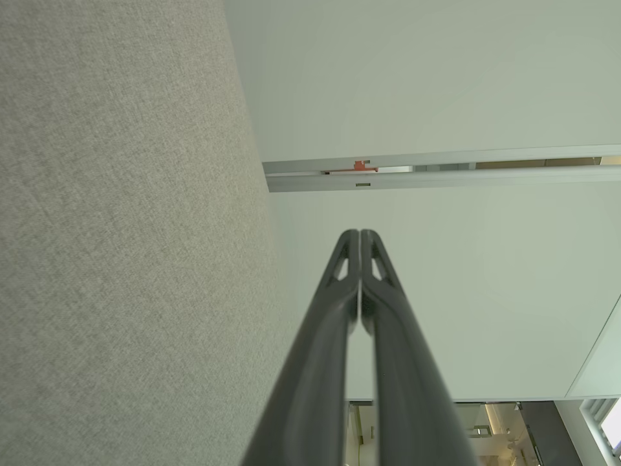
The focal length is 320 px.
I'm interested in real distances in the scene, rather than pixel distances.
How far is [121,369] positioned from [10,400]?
2.25 inches

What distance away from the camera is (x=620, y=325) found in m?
0.834

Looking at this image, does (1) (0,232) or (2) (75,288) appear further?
(2) (75,288)

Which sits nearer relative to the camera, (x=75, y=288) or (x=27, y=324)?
(x=27, y=324)

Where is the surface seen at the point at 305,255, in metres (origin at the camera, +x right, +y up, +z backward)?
(-0.013, -0.061, -0.872)

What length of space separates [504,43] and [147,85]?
2.045 feet

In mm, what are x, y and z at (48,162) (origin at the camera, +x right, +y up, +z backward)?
(-118, 32, -152)

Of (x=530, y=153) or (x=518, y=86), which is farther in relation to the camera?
(x=530, y=153)

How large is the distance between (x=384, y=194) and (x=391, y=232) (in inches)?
4.29

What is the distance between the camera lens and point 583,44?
50.1 centimetres

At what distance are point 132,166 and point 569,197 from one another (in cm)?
84.7

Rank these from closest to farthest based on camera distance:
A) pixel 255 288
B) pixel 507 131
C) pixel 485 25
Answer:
pixel 255 288
pixel 485 25
pixel 507 131

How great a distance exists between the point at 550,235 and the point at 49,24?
926 millimetres

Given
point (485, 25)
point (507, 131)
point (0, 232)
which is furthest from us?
point (507, 131)

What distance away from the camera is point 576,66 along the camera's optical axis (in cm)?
52.4

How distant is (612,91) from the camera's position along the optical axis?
53.0cm

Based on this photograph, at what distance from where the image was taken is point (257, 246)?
1.242ft

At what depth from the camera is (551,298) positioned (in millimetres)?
822

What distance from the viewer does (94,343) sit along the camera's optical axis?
0.175 m

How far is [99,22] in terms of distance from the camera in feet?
0.577

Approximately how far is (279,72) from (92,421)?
2.069 ft

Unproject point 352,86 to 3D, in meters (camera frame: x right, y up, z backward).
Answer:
(0.085, 0.299, -0.626)

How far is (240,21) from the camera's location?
0.600 m
